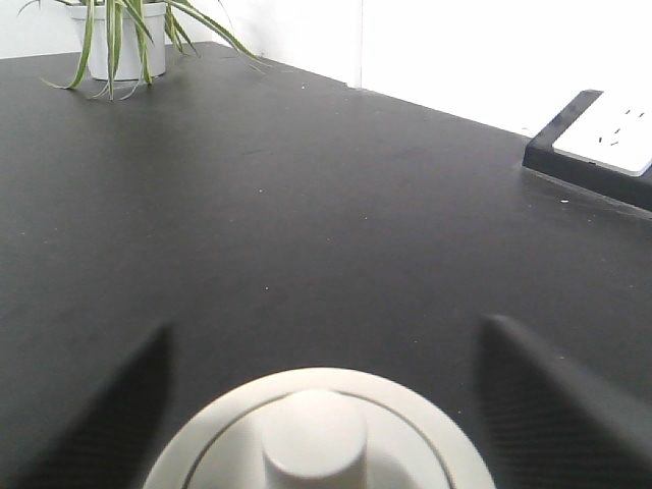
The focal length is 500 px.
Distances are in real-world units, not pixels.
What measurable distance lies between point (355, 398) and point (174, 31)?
1051mm

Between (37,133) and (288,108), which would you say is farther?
(288,108)

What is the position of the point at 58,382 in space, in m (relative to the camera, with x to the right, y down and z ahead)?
(-0.140, 0.081, 0.266)

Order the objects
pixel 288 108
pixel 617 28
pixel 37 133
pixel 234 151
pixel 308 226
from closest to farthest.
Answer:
pixel 308 226, pixel 617 28, pixel 234 151, pixel 37 133, pixel 288 108

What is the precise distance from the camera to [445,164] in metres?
0.543

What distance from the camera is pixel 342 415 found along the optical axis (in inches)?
4.34

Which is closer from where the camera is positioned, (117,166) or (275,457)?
(275,457)

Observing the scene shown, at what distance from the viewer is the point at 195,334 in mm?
297

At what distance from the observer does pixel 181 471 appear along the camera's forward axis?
12.6 centimetres

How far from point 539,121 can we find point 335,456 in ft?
1.914

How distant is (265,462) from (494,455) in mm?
141

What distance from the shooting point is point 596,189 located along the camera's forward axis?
46.5 centimetres

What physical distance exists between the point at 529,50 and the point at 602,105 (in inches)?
5.17

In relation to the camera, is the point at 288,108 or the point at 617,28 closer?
the point at 617,28

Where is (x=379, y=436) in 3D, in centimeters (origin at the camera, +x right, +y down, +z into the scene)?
(1.3, 5.2, 12.6)

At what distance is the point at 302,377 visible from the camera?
0.501 ft

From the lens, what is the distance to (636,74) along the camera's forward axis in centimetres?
49.9

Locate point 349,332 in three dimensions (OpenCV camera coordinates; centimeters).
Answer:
(1.3, 6.1, 29.5)

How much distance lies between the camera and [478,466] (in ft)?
0.403

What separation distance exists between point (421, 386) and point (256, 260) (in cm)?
16.3

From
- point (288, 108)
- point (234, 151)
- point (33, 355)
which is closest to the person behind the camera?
point (33, 355)

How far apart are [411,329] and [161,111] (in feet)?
1.958

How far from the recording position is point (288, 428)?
0.110 metres
